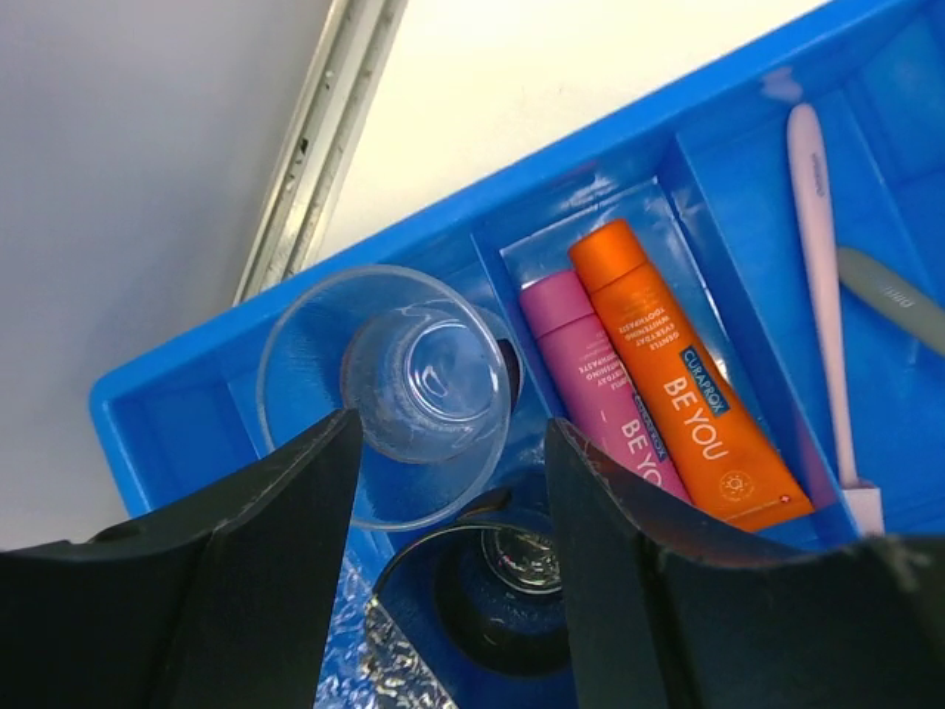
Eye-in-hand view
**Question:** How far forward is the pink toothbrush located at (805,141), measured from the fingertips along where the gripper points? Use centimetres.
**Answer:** 14.3 cm

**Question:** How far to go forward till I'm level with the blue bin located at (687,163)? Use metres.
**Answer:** 0.106 m

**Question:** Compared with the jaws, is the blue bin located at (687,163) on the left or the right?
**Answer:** Right

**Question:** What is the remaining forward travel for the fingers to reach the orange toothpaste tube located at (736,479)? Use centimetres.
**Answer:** 3.7 cm

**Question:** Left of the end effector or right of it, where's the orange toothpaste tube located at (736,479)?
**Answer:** Right

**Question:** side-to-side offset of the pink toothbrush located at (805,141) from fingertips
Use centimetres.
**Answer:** Right: 14.3 cm

